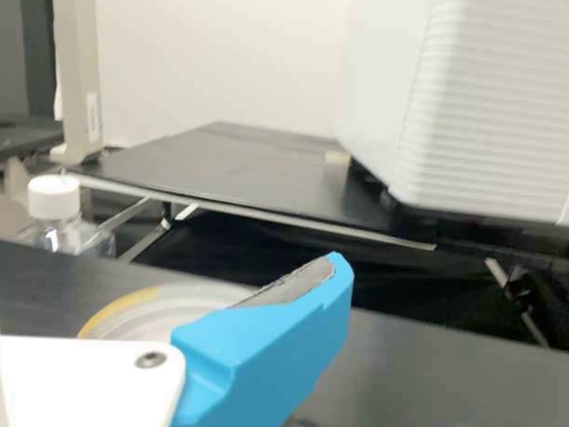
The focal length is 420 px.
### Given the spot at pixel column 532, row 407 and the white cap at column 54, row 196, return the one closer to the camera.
The spot at pixel column 532, row 407

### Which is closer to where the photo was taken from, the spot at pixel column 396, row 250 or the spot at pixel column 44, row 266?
The spot at pixel column 44, row 266

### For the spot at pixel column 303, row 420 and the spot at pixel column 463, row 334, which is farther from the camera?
The spot at pixel column 463, row 334

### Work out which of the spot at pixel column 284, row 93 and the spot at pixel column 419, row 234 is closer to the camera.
The spot at pixel column 419, row 234

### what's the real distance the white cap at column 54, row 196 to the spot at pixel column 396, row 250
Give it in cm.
56.7cm

